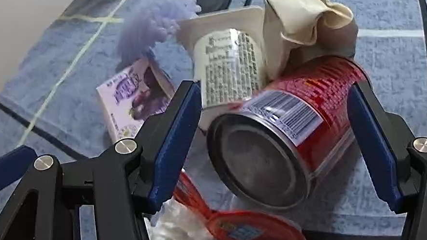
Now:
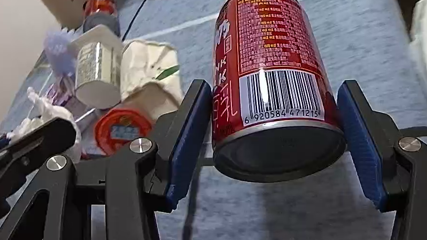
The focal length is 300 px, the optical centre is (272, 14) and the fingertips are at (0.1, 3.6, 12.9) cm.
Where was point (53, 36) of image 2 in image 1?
[159, 1]
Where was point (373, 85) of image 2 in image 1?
out of view
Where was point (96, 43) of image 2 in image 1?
[239, 33]
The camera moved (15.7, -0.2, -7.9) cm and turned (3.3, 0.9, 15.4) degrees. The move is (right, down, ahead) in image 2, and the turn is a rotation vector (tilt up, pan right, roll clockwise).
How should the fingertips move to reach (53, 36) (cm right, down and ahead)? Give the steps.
Match in image 1: (159, 1)
Lens distortion: too large to triangulate
Depth by eye ≈ 24.4 cm
Right of the camera ≈ -22.2 cm
Down from the camera ≈ 2.2 cm
Offset = (right, down, depth) − fingertips = (-22.2, 2.2, 24.4) − (0.1, 3.6, 12.9) = (-22.3, -1.4, 11.5) cm
Between the fingers? no
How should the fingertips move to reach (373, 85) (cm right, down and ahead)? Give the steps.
Match in image 1: out of view, so can't triangulate
Depth by eye ≈ 17.3 cm
Right of the camera ≈ 6.2 cm
Down from the camera ≈ 4.4 cm
Offset = (right, down, depth) − fingertips = (6.2, 4.4, 17.3) − (0.1, 3.6, 12.9) = (6.1, 0.8, 4.4) cm
Between the fingers? no
